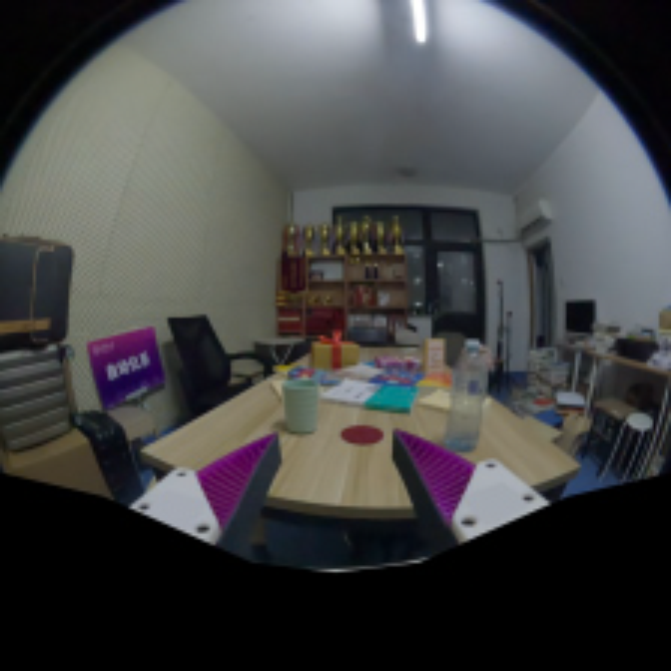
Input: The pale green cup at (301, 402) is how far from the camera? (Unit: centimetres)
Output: 52.5
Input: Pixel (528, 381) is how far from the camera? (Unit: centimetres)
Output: 211.8
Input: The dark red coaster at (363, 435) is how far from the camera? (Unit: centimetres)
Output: 52.8
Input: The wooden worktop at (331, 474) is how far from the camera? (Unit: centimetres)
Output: 38.5
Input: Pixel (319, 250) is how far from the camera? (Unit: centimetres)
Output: 372.9
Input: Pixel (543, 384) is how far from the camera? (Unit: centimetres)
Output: 185.2
